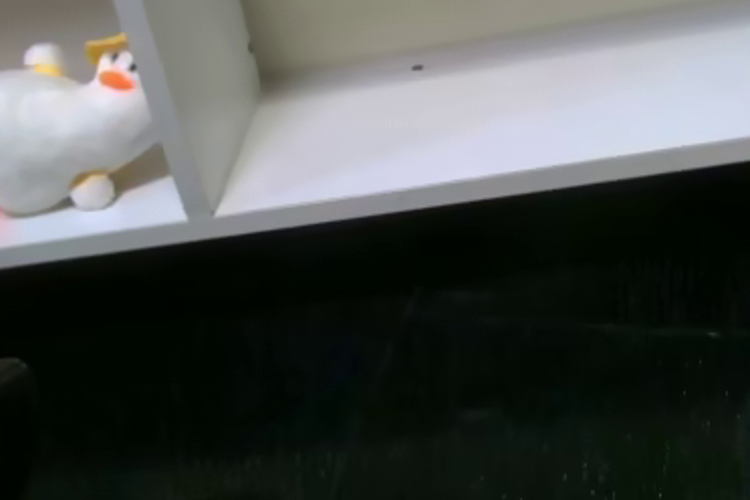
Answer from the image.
The distance from the fingertips to the white divider located at (166, 9) is 24 cm.
